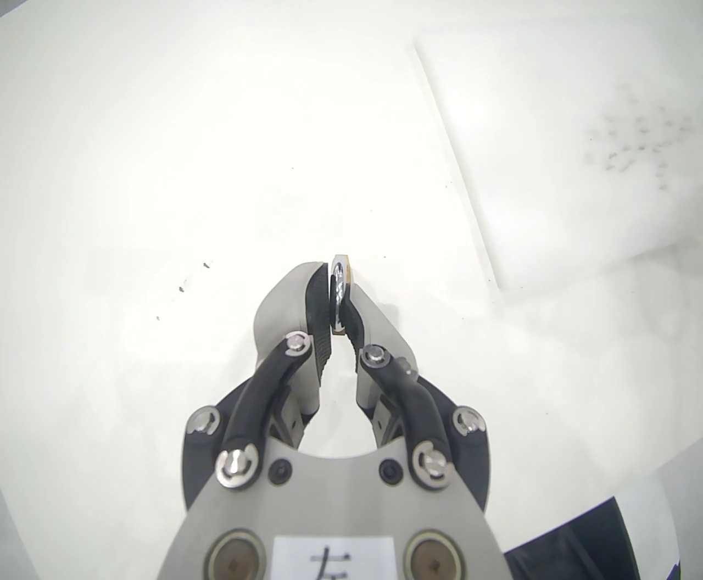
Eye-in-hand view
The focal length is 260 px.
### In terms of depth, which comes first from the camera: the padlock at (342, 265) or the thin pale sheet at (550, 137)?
the padlock

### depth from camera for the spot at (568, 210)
approximately 0.178 m

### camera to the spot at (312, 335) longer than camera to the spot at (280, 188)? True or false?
false

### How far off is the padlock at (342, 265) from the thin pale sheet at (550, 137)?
approximately 0.189 m

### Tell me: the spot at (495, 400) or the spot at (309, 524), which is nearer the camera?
the spot at (309, 524)

